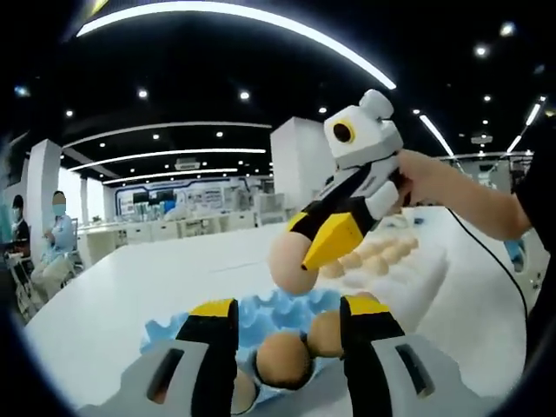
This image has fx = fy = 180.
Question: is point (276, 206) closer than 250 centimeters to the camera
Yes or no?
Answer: No

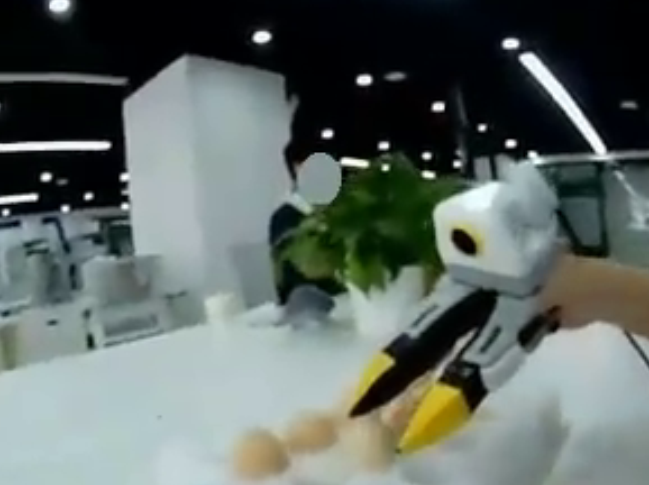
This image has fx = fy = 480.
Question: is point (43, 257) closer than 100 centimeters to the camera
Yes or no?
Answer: No

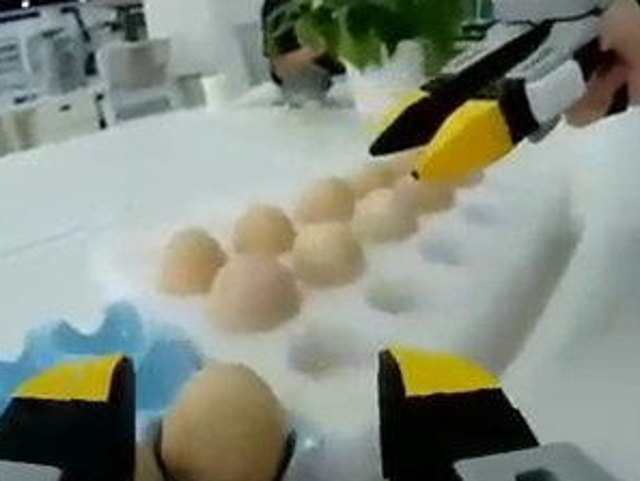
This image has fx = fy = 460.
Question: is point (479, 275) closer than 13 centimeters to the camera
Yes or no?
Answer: No

